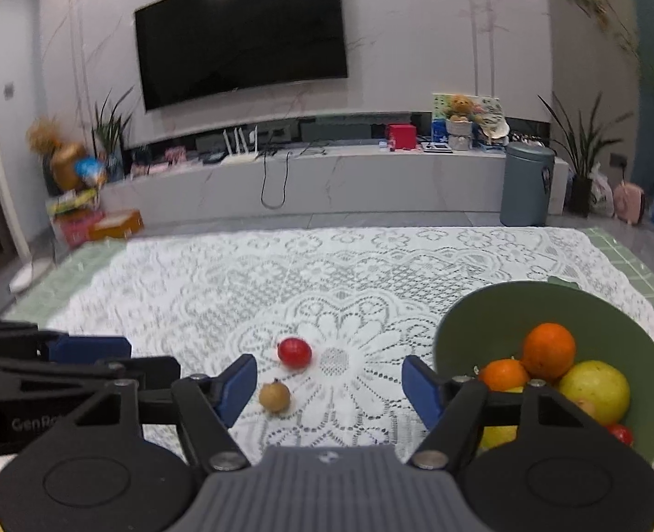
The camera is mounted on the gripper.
Q: Is it more than 3 m from the camera to the spot at (73, 151)? (Y/N)
A: N
Q: Is the distance from the camera to the spot at (92, 90) greater than the distance to the spot at (322, 405)? (Y/N)
A: Y
Q: Estimate the camera's range to the spot at (508, 126). Report lengths in m.
A: about 1.62 m
Q: Estimate the distance that separates the spot at (322, 405) and the spot at (508, 126). Report lengths in m.
A: about 1.90 m
Q: Tell me if the spot at (96, 192) is beyond 3.9 m from the camera. (Y/N)
A: N
Q: Of the spot at (57, 164) and the spot at (46, 339), which lies nearer to the camera?
A: the spot at (46, 339)
Q: Calculate the distance from the spot at (73, 151) to the spot at (96, 192). Report lengths in m.
A: about 0.39 m
